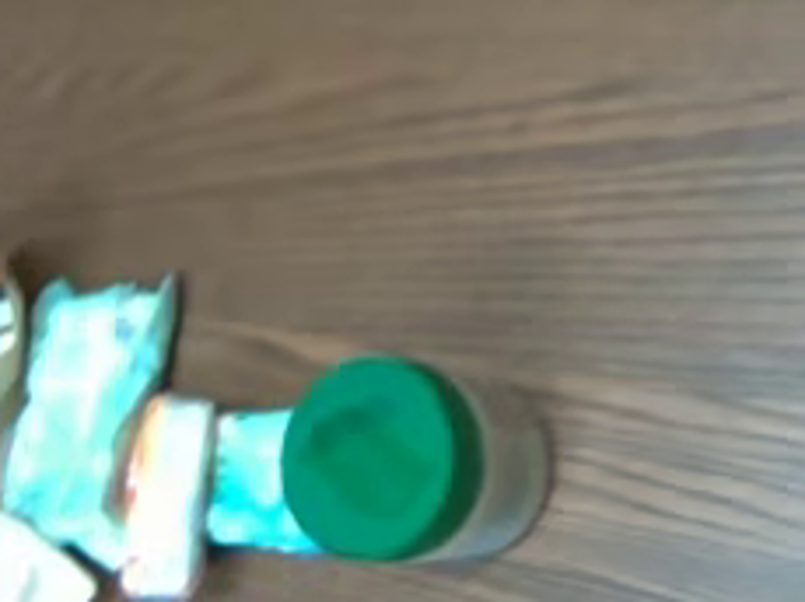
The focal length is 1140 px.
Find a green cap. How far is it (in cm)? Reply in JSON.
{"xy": [379, 435], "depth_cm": 37.1}
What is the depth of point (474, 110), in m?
0.49
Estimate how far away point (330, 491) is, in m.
0.37
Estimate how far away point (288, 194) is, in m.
0.52
